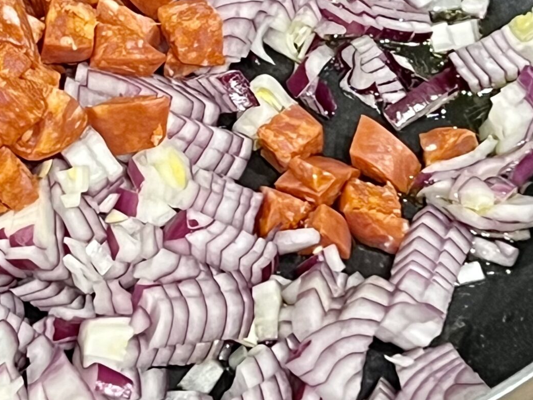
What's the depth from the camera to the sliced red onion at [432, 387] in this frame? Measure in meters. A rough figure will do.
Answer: Maybe 0.49 meters.
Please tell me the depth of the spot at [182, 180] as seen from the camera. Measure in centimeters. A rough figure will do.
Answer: 52 centimeters or so.
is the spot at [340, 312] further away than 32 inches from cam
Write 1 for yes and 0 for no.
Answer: 0
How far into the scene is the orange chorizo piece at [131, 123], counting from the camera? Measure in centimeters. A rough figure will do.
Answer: Roughly 52 centimeters.
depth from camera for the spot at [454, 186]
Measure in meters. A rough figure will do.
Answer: It's about 0.52 meters away.
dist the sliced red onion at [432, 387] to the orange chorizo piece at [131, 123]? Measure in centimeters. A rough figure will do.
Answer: Around 10 centimeters.
